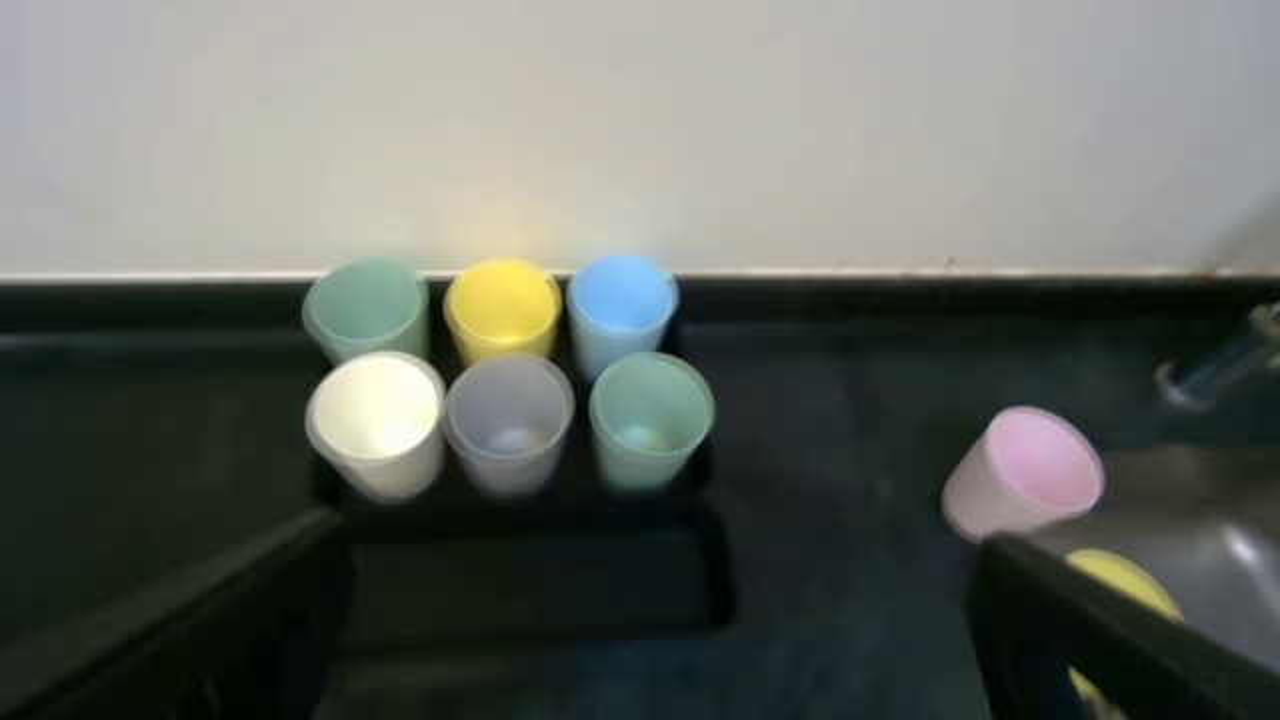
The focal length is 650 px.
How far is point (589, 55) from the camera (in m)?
0.359
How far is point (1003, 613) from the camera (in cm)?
8.8
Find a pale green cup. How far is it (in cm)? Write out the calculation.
Pixel: (651, 393)
Edges: (652, 353), (652, 489)
Span in pixels = 489 - 353 = 136 px
Physical span ~ 8.7 cm
Depth = focal length * physical span / span in pixels = 650 * 8.7 / 136 = 41.6 cm
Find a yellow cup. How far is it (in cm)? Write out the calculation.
Pixel: (505, 293)
Edges: (447, 315), (560, 303)
Span in pixels = sqrt((560 - 447)**2 + (315 - 303)**2) = 114 px
Physical span ~ 7.6 cm
Depth = focal length * physical span / span in pixels = 650 * 7.6 / 114 = 43.3 cm
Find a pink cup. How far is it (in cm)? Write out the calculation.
Pixel: (1025, 483)
Edges: (999, 415), (1035, 527)
Span in pixels = sqrt((1035 - 999)**2 + (527 - 415)**2) = 118 px
Physical span ~ 7.6 cm
Depth = focal length * physical span / span in pixels = 650 * 7.6 / 118 = 41.9 cm
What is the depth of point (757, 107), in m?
0.400
